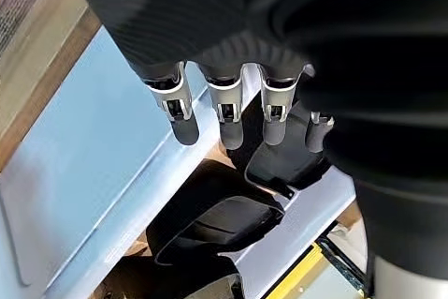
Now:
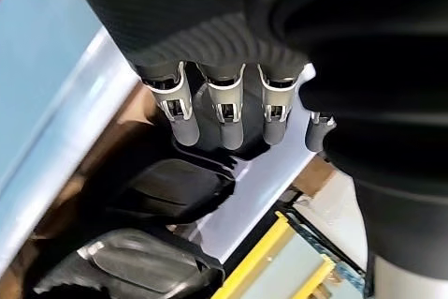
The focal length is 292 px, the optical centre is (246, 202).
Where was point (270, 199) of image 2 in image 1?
[315, 233]
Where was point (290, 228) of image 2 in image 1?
[324, 258]
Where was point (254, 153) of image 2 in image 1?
[306, 186]
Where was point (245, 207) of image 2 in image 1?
[290, 238]
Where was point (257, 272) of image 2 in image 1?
out of view
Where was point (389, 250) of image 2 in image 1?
on the gripper
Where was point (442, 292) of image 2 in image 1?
on the gripper
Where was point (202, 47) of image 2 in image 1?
on the gripper
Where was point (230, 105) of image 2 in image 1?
on the gripper
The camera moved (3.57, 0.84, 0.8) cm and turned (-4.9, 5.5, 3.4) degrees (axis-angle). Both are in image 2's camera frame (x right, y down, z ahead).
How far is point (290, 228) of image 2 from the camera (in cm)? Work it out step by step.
Same point in image 1: (324, 258)
Lens distortion: small
With the camera's turn undone = (324, 258) rotated by (4.9, -5.5, -3.4) degrees = (296, 228)
Disparity in x = 296 - 290 = 6 px, too small to triangulate
Estimated depth ≈ 149.9 cm
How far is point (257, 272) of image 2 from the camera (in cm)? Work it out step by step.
Same point in image 1: out of view, so can't triangulate
Estimated depth ≈ 158.0 cm
